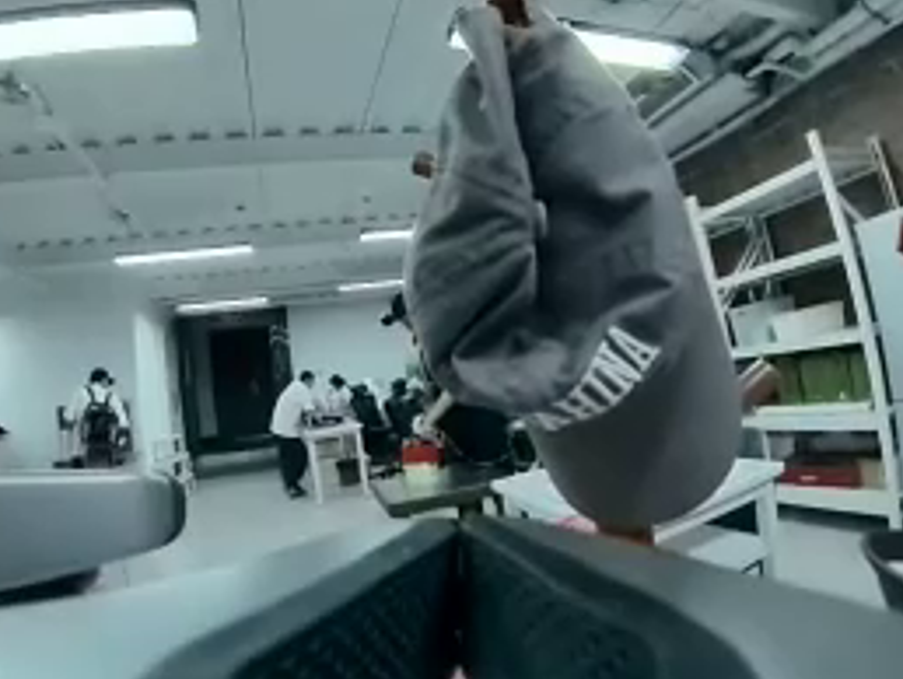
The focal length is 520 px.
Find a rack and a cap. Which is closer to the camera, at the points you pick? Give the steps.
Rack: at (827, 194), depth ~ 206.4 cm
Cap: at (554, 288), depth ~ 23.1 cm
Depths: 23.1 < 206.4
Answer: cap
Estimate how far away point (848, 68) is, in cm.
240.1
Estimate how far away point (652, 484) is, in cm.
23.4
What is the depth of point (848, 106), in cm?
244.2
